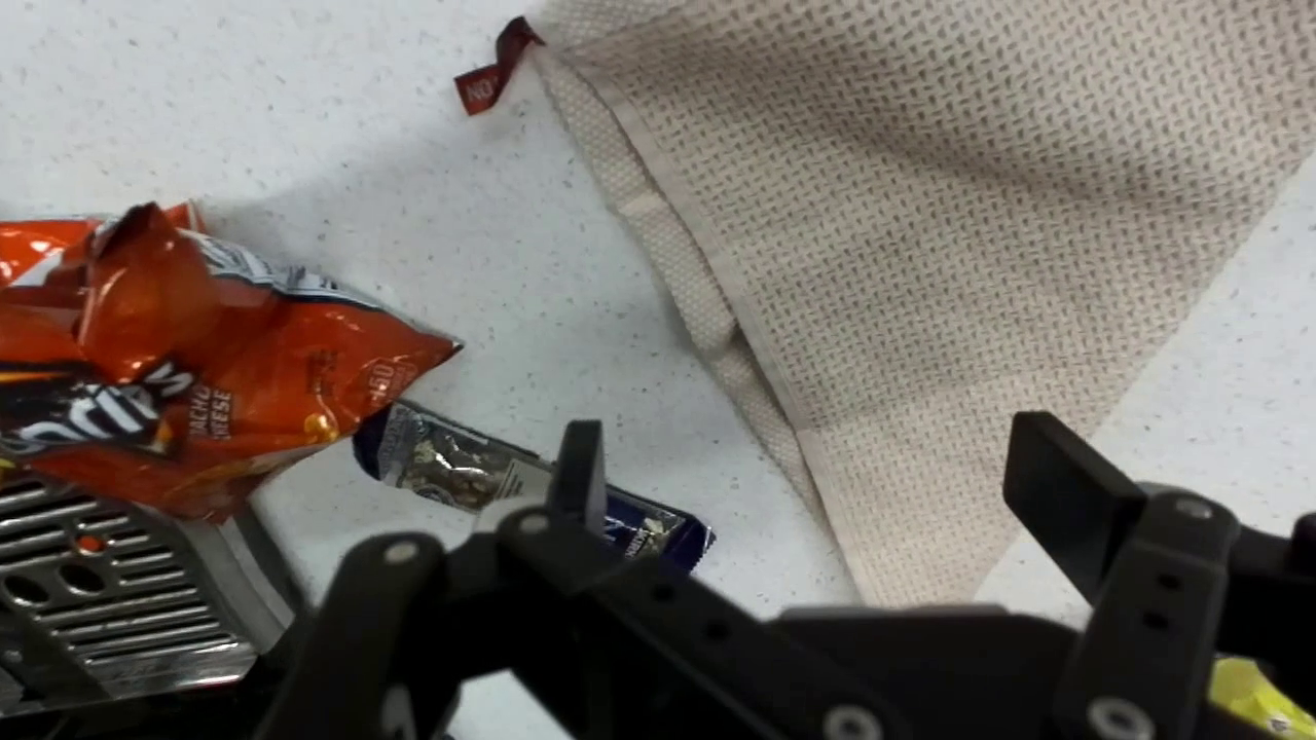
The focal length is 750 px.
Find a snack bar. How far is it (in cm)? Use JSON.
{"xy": [457, 463], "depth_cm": 31.8}
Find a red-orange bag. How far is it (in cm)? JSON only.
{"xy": [257, 355], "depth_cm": 25.8}
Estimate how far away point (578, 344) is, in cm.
29.8
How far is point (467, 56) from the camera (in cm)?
24.2
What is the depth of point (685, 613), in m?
0.09
